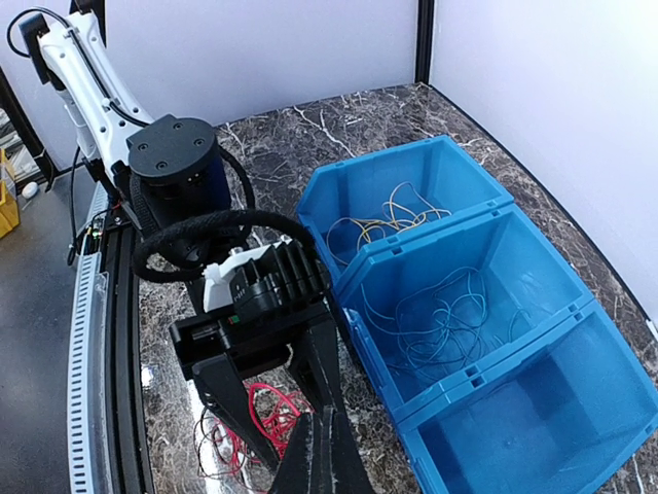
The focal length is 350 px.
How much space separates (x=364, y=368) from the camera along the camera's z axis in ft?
1.27

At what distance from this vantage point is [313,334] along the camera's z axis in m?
0.21

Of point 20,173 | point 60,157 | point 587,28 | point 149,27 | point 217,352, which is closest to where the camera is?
point 217,352

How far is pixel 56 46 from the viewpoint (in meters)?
0.23

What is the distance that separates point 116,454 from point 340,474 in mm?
418

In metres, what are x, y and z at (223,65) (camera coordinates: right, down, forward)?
(-0.215, -0.410, 0.701)

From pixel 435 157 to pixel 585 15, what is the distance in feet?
1.15

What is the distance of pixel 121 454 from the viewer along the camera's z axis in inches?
12.96

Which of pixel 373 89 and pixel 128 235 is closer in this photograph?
pixel 128 235

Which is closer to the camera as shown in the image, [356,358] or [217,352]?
[217,352]

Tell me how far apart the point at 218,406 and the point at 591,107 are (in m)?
0.62

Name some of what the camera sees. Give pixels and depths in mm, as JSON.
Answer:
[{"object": "blue bin", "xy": [481, 366], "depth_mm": 266}]

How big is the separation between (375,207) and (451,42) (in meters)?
0.52

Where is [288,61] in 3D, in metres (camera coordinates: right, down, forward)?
(-0.073, -0.436, 0.745)

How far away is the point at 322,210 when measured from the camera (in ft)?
1.57

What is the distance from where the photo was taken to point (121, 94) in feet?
0.86

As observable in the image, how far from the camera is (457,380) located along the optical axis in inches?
10.31

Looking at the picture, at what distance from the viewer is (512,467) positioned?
0.952 ft
